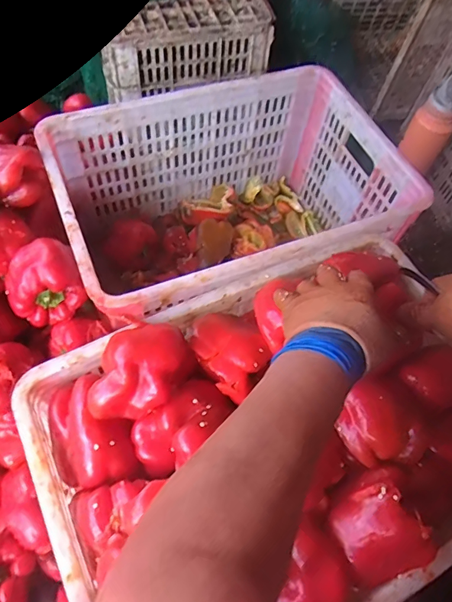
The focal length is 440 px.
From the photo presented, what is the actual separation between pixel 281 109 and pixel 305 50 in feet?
0.869

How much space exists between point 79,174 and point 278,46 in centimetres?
58.1

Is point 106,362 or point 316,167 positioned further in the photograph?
point 316,167

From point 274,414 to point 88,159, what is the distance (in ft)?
1.996

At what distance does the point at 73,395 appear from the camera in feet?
1.535

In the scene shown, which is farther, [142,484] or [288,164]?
[288,164]

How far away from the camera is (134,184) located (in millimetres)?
825

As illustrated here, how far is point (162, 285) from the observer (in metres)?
0.533

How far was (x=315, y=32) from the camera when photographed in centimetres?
99.2

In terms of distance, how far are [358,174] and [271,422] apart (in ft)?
2.004

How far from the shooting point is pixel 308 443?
28.1 centimetres

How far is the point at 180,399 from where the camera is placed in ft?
1.506

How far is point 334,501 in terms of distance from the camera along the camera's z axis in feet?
1.477

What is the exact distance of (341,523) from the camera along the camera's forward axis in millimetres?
428

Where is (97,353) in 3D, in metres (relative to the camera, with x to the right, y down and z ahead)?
(-0.144, 0.059, 0.491)

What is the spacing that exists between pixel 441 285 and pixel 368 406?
171mm

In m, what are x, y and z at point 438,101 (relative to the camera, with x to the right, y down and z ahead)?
(0.411, -0.385, 0.844)

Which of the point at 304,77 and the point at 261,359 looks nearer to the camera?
the point at 261,359

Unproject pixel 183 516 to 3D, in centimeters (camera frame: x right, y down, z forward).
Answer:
(-2.1, 10.5, 21.2)

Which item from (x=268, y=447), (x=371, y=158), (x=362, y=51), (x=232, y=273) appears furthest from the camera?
(x=362, y=51)

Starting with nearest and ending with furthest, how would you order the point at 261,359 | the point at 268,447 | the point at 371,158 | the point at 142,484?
the point at 268,447
the point at 142,484
the point at 261,359
the point at 371,158

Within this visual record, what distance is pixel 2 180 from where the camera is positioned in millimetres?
590

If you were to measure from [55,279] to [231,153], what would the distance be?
1.545 ft
